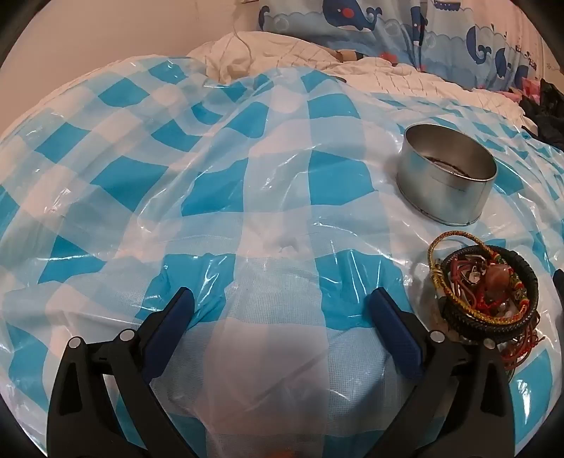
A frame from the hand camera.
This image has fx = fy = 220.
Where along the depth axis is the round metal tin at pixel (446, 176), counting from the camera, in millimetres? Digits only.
119
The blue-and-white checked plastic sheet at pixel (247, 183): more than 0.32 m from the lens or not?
nope
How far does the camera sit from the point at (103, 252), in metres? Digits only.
0.132
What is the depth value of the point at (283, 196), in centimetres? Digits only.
16.8
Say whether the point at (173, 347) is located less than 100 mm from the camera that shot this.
yep
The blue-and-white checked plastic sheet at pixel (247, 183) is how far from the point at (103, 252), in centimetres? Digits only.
13.4
